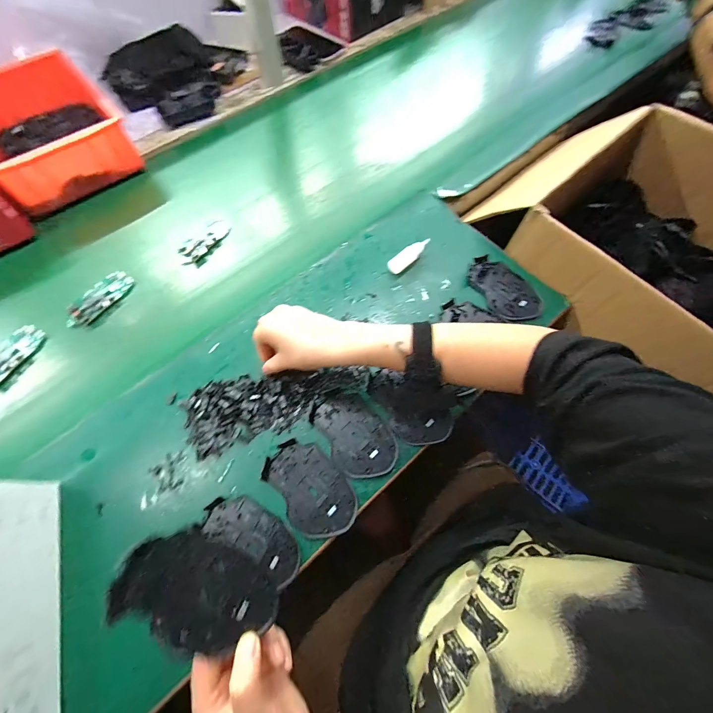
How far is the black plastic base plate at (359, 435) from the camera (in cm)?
39.0
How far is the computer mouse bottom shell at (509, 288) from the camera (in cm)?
46.6
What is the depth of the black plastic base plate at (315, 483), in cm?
36.5
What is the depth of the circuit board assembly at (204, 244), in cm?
51.4
